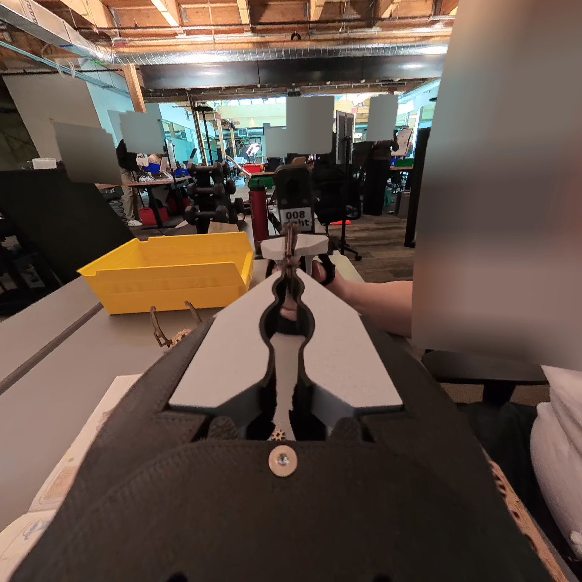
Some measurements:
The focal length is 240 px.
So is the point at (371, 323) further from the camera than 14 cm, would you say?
No.
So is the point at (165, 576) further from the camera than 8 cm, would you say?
No.
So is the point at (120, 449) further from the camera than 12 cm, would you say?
No.
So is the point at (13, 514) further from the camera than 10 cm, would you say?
Yes.
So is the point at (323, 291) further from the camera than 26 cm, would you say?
No.
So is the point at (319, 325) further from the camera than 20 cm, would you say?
No.
